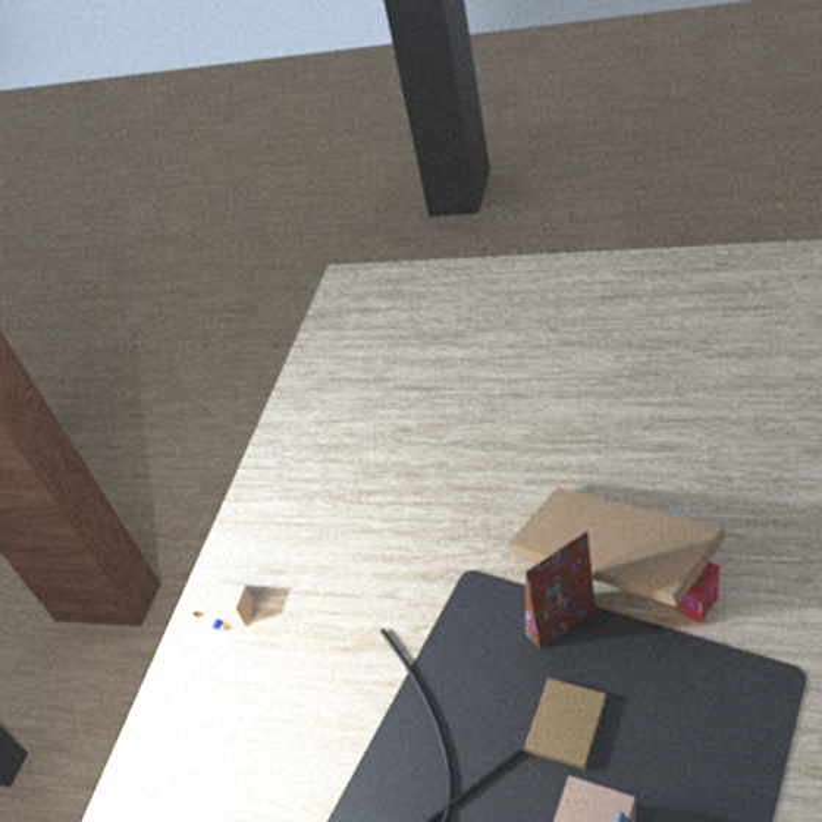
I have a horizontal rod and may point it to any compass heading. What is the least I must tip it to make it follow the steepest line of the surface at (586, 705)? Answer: 0 deg.
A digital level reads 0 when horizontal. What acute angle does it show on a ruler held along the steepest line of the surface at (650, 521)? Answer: 16 deg.
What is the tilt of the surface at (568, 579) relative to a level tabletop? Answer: 90 deg.
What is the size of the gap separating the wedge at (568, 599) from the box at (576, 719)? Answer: 47 mm.
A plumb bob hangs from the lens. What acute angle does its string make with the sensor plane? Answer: 42 deg.
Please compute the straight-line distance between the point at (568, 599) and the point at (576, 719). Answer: 140 mm.
